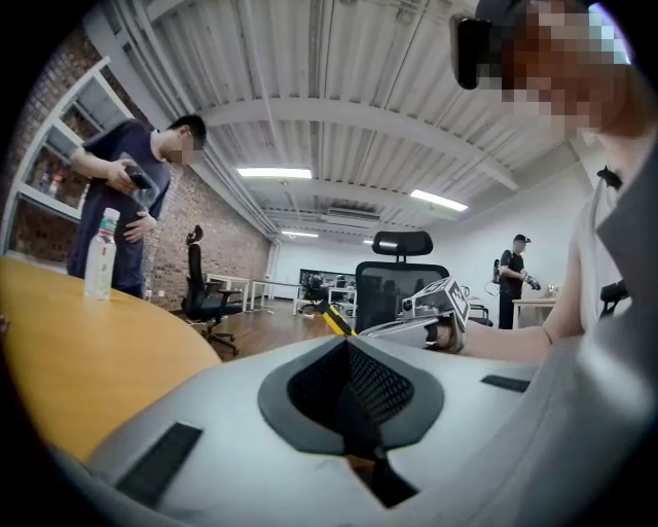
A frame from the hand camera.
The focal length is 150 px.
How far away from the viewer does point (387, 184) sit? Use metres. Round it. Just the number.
2.99

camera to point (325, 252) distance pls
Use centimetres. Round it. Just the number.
507

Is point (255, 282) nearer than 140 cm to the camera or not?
No

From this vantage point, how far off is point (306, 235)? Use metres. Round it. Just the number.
4.94

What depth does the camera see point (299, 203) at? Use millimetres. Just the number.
3972

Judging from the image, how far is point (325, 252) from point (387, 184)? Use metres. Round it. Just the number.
2.88

